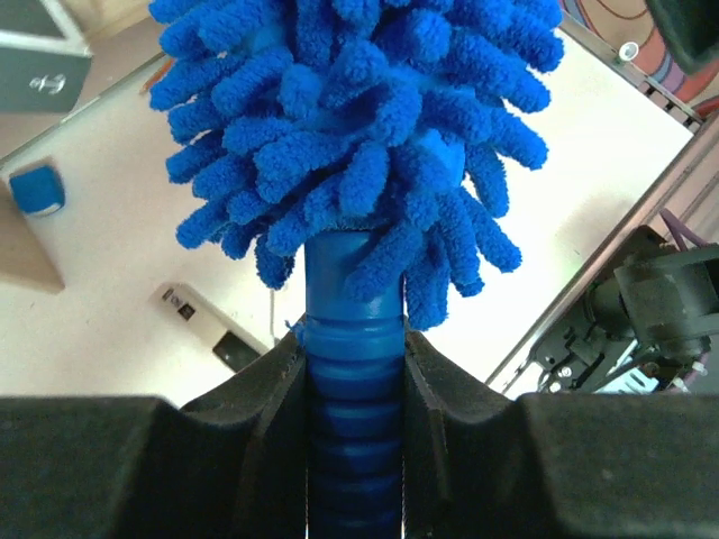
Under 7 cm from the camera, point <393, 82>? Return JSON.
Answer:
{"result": false}
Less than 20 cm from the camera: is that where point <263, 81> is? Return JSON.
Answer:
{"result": true}
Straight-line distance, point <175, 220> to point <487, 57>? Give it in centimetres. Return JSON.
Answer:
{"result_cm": 45.1}
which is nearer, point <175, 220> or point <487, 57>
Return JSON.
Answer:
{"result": "point <487, 57>"}
